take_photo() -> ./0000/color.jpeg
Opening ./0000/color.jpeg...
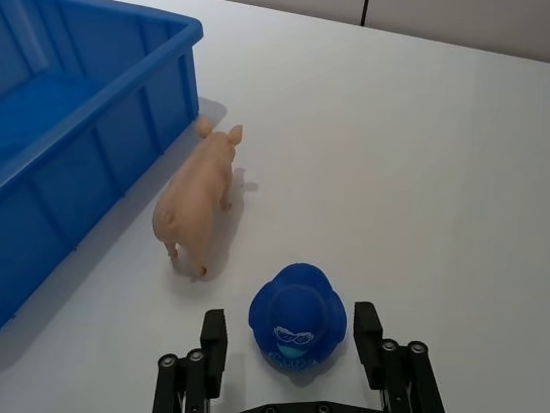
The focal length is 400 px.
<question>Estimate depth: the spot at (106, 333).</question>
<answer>approximately 200 mm</answer>
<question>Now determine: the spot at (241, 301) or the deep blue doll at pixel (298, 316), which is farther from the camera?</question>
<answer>the spot at (241, 301)</answer>
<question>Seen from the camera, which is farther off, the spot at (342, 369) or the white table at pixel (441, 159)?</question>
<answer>the white table at pixel (441, 159)</answer>
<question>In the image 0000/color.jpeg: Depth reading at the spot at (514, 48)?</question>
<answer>approximately 420 mm</answer>
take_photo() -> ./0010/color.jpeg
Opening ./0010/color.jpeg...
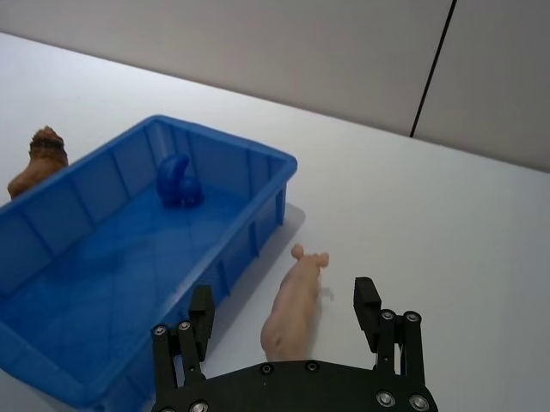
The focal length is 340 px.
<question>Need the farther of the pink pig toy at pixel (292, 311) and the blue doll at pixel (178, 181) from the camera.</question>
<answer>the blue doll</answer>
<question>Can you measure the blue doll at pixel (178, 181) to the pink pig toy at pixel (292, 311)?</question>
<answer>approximately 191 mm</answer>
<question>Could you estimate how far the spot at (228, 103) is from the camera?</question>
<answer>approximately 535 mm</answer>
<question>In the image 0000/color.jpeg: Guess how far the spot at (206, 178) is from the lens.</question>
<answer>approximately 213 mm</answer>
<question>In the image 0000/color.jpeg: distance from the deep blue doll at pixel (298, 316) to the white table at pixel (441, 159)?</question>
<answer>approximately 198 mm</answer>
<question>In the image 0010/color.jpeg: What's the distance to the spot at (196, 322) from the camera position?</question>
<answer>approximately 154 mm</answer>
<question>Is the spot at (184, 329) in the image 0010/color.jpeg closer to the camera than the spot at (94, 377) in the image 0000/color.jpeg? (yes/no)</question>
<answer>yes</answer>
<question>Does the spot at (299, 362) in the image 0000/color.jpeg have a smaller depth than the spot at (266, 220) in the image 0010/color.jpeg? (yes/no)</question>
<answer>yes</answer>
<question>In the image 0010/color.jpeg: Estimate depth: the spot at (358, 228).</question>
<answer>approximately 347 mm</answer>
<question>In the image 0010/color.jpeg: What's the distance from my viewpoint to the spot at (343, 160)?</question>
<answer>approximately 432 mm</answer>
